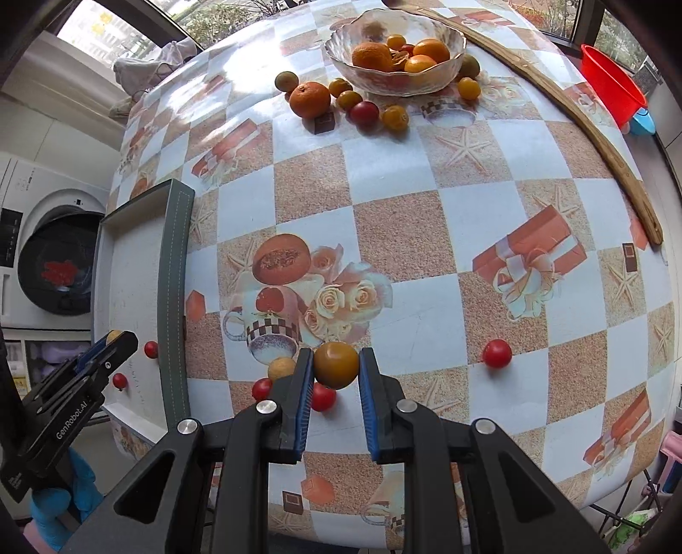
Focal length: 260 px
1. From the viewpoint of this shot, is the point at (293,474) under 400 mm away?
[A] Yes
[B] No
[A]
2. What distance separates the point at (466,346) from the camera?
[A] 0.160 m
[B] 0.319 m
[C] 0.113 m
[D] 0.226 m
[A]
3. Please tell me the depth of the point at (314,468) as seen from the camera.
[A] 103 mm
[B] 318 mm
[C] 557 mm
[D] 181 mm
[D]
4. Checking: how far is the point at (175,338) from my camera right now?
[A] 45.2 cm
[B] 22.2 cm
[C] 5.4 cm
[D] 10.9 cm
[B]
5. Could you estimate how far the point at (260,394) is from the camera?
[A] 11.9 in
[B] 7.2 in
[B]
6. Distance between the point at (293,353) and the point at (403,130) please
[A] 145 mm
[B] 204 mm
[B]
